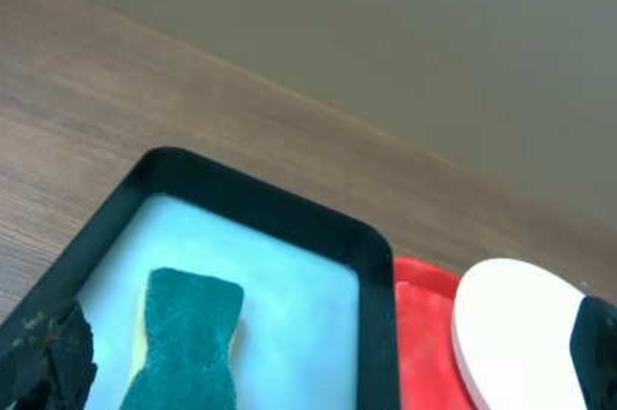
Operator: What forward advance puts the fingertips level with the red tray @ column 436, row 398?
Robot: 5.5 inches forward.
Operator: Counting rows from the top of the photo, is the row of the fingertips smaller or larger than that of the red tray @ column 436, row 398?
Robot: The row number is smaller for the fingertips.
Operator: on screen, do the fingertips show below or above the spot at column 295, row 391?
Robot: In the picture, the fingertips are above the spot at column 295, row 391.
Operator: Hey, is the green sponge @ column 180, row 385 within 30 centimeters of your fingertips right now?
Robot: yes
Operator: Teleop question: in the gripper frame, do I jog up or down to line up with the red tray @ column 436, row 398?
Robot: It's down in the gripper's frame.
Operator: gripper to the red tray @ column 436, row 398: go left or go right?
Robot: Right, judging by the image.
